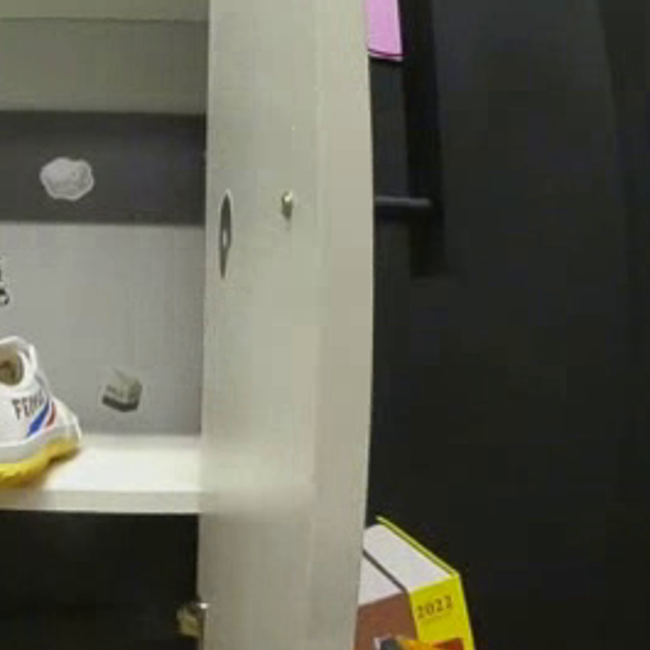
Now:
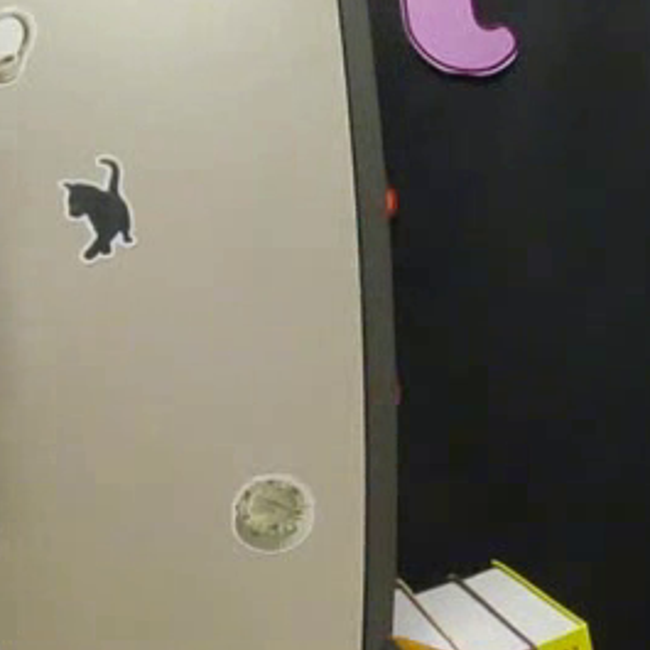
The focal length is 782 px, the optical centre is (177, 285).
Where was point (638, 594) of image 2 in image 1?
[525, 566]
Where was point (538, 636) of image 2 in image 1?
[411, 583]
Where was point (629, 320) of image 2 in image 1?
[529, 302]
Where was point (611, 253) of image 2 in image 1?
[516, 238]
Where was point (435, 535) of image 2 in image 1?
hidden
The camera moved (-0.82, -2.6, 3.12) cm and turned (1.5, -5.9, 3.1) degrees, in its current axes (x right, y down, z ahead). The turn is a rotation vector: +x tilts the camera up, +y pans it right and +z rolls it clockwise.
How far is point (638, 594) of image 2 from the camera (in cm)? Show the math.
Match in image 1: (525, 566)
Lens distortion: too large to triangulate
Depth by eye ≈ 75.7 cm
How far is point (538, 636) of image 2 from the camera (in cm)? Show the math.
Match in image 1: (411, 583)
Lens distortion: too large to triangulate
Depth by eye ≈ 43.5 cm
